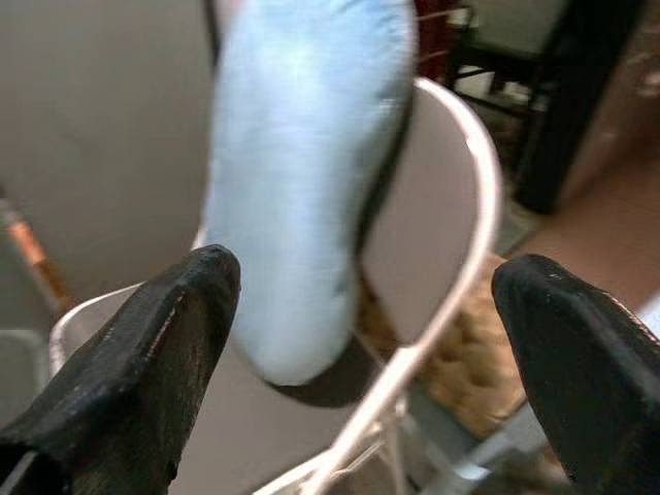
**How far into the scene is the spot at pixel <312, 273>, counting from the camera?
A) 42 cm
B) 61 cm**
A

**The spot at pixel <256, 58> and the spot at pixel <567, 428>: which of them is farther from the lens?
A) the spot at pixel <256, 58>
B) the spot at pixel <567, 428>**
A

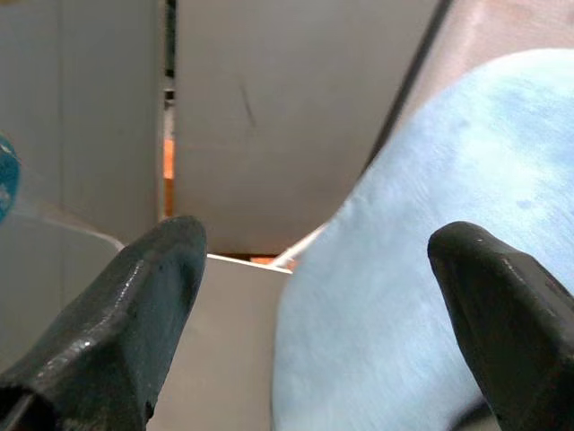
**How far into the scene is the spot at pixel <471, 54>, counting from the camera?
A) 57 cm
B) 26 cm
C) 124 cm**
A

**The spot at pixel <169, 352> and the spot at pixel <396, 110>: which of them is farther from the lens?
A) the spot at pixel <169, 352>
B) the spot at pixel <396, 110>**
B

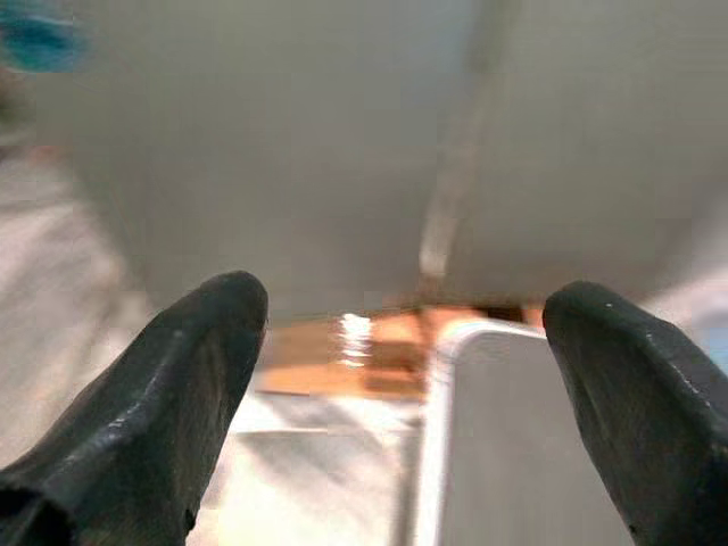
**How far into the scene is the spot at pixel <601, 329>, counting from the camera?
A) 8 cm
B) 12 cm**
A

**The spot at pixel <330, 386> and the spot at pixel <588, 436>: which of them is farther from the lens?
A) the spot at pixel <588, 436>
B) the spot at pixel <330, 386>**
B

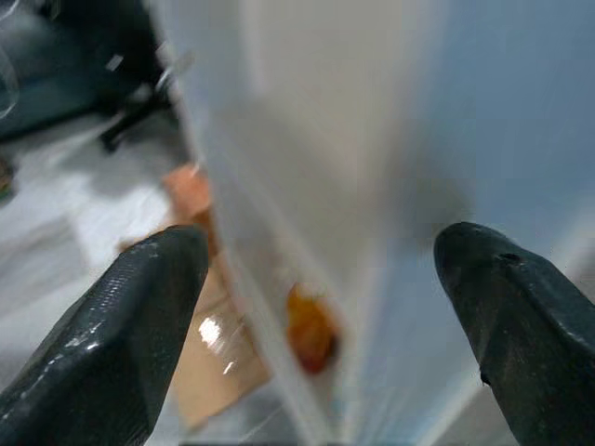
**How far into the scene is the spot at pixel <509, 279>, counting from the camera?
A) 7 cm
B) 14 cm**
A

**The spot at pixel <188, 230> and the spot at pixel <81, 311>: which of them is farther from the lens?
A) the spot at pixel <188, 230>
B) the spot at pixel <81, 311>**
A

